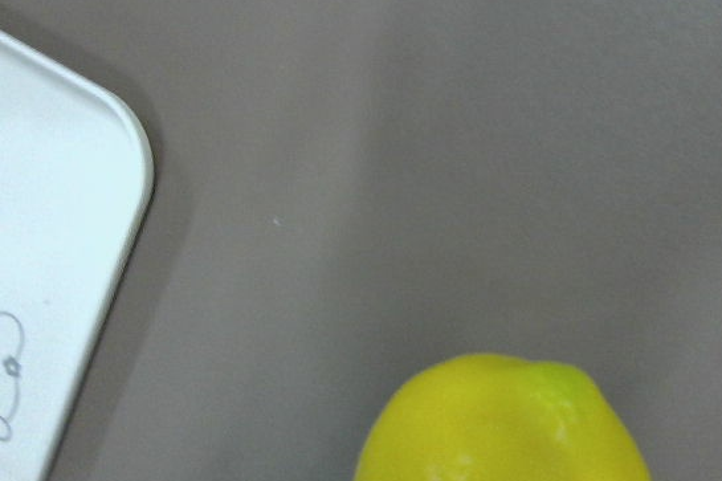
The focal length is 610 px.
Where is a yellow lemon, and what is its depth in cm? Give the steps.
Location: (486, 432)
Edge pixels: (371, 433), (627, 433)
Apparent size = 627 - 371 = 256 px
True size ~ 6.4 cm
Distance from the camera = focal length * true size / apparent size = 610 * 6.4 / 256 = 15.2 cm
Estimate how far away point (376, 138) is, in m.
0.240
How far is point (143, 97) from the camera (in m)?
0.263
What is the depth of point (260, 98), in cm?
25.0
